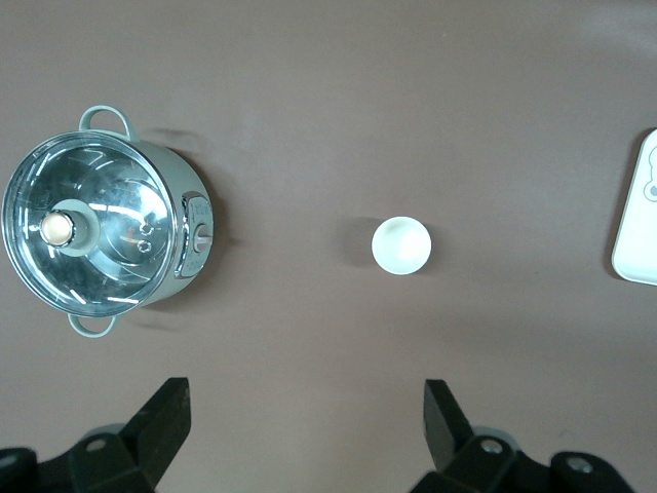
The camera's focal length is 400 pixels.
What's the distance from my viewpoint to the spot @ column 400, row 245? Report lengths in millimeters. 538 millimetres
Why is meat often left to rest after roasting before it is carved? Resting helps the meat keep more of its juices when it is cut.
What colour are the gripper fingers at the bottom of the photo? The gripper fingers are black.
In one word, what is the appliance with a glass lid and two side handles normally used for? Cooking
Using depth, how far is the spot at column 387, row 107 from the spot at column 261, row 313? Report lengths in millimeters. 374 millimetres
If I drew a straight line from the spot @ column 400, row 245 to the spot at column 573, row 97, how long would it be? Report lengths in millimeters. 328 millimetres
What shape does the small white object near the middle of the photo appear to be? Round, like a circle
